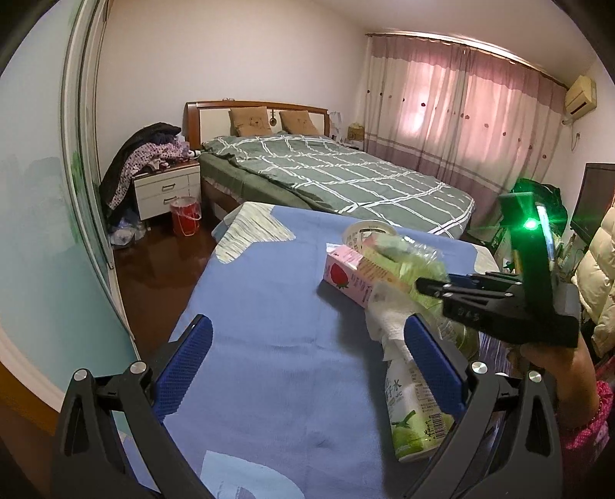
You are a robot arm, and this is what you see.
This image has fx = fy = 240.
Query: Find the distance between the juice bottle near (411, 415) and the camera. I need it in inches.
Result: 6 inches
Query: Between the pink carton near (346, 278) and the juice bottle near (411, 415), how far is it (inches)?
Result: 8 inches
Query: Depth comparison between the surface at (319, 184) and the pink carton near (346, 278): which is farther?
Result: The surface at (319, 184)
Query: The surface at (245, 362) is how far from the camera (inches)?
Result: 9 inches
